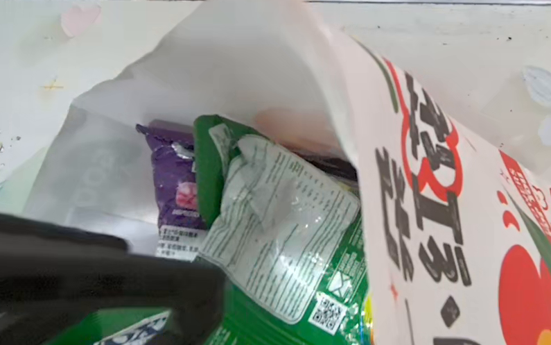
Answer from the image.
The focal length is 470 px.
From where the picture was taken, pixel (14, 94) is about 61.9 cm away.
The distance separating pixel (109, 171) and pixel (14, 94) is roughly 45.1 cm.
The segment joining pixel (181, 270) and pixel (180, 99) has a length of 8.5 cm.
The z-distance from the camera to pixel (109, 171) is 22.7 cm.
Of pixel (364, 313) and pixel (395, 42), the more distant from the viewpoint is pixel (395, 42).
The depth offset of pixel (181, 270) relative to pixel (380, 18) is -36.3 cm.
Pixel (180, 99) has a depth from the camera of 19.1 cm.
